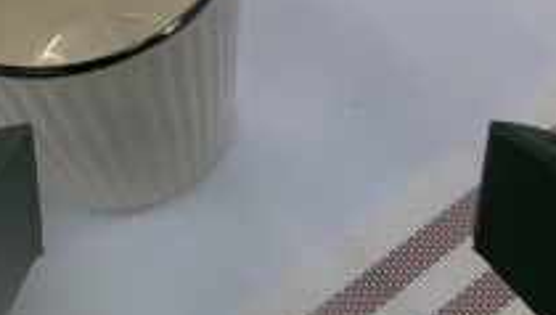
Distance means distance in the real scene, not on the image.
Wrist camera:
Input: need distance point (417,186) to point (448,205)
Output: 12 millimetres
Input: At what distance from the camera does point (448,205) appear?
(1) 210 millimetres (2) 821 millimetres (3) 415 millimetres
Output: 1
Input: How far is point (197,144) from where the picture was taken?
(1) 63 millimetres (2) 106 millimetres (3) 177 millimetres
Output: 3
Input: Determine whether point (417,186) is positioned at a distance of less than 100 millimetres from the camera.
(1) No (2) Yes
Output: 1
Input: Point (419,80) or point (480,289): which one is farther away from the camera?
(1) point (480,289) (2) point (419,80)
Output: 2
Input: Quick one: depth of point (96,35)?
(1) 226 millimetres (2) 51 millimetres (3) 108 millimetres
Output: 1
